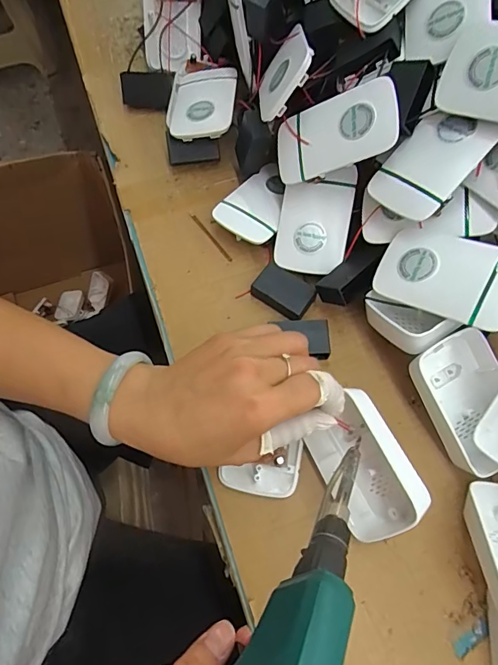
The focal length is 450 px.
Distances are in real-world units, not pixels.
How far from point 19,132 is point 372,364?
1522 millimetres

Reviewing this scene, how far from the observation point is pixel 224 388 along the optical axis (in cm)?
25.6

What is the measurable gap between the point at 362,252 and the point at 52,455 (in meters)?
0.332

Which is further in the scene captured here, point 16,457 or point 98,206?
point 98,206

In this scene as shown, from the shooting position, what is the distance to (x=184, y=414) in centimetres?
26.4

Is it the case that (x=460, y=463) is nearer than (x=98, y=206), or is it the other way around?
(x=460, y=463)

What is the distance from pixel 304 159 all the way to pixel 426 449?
0.243m

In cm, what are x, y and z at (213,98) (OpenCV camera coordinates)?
(-3.3, -21.7, 42.1)

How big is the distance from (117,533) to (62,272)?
883 millimetres

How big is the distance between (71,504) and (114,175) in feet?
1.023

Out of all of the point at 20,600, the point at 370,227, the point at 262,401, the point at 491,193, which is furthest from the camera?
the point at 370,227

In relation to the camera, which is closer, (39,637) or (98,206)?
(39,637)

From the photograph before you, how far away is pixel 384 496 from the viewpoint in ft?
1.032

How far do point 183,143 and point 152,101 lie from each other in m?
0.086

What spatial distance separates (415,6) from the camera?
34.2 cm

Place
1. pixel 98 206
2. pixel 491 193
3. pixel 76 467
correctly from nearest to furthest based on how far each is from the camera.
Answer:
1. pixel 491 193
2. pixel 76 467
3. pixel 98 206

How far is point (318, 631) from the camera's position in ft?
0.646

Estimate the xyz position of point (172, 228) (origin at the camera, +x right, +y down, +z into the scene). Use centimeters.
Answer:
(-7.1, -9.7, 41.9)

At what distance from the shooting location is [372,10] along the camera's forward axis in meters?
0.353

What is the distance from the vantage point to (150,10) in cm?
44.8

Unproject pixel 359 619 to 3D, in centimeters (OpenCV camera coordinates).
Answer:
(7.3, 19.0, 30.0)

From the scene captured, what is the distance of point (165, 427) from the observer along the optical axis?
26.9 centimetres

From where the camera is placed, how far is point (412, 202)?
0.327m
